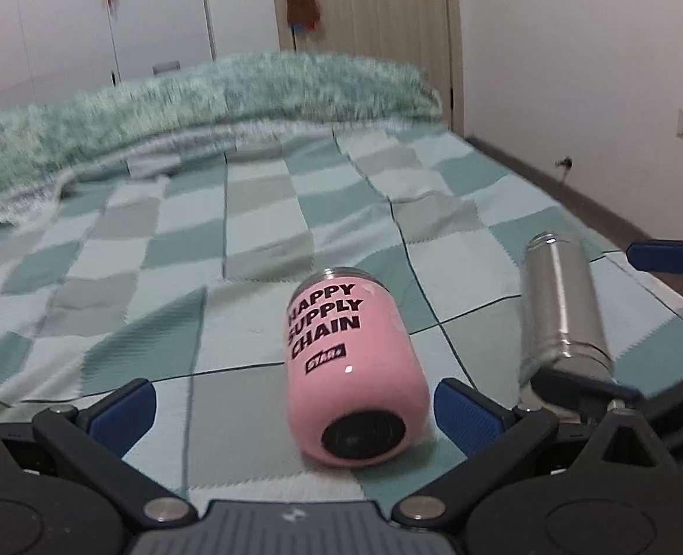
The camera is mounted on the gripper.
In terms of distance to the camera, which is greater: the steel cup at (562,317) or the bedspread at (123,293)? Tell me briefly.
Farther: the bedspread
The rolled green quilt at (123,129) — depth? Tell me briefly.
Somewhere near 73.1 centimetres.
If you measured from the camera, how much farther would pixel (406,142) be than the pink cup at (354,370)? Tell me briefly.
By about 50.5 centimetres.
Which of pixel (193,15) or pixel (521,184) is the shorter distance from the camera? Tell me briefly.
Pixel (521,184), by the look of it.
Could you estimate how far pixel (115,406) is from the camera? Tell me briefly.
Roughly 10.7 centimetres.
